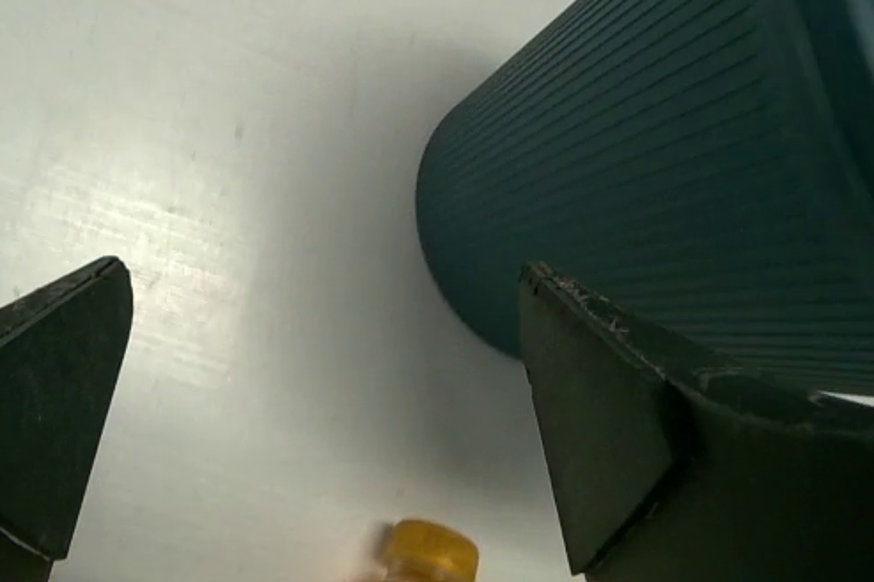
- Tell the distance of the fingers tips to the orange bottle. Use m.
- roughly 0.203 meters
